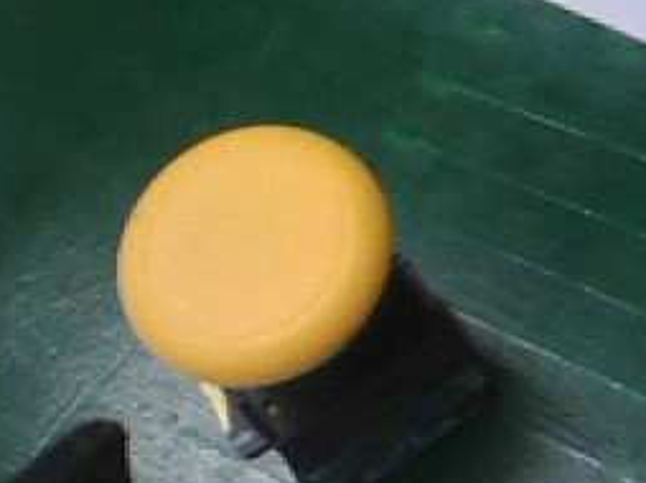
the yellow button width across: 1.5 in.
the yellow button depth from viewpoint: 6.7 in.
